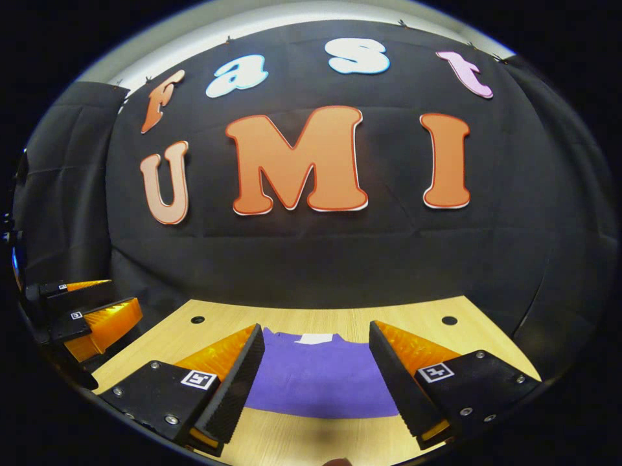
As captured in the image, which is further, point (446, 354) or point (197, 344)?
point (197, 344)

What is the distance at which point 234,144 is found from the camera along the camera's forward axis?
0.498 meters

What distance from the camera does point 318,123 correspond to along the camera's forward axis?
0.449m

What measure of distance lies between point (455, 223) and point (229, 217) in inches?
25.97

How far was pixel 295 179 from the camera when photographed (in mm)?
509

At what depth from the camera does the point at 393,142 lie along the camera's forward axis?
1.452ft

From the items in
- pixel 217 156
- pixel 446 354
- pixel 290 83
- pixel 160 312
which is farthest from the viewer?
pixel 160 312

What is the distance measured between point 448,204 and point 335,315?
1.680ft

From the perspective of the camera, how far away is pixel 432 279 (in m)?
0.579

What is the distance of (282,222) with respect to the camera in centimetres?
56.2

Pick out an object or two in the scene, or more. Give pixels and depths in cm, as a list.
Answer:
- garment [319, 378]: 33.4 cm

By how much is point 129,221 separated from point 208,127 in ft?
1.812

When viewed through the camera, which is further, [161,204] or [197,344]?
[161,204]

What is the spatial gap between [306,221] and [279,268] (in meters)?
0.192

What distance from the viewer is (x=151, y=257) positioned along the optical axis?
67.3 cm

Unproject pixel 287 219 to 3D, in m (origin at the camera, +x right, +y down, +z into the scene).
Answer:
(-0.062, -0.041, 0.557)

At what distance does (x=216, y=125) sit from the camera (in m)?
0.486

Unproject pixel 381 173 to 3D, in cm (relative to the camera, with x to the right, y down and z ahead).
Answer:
(17.3, -16.7, 47.7)
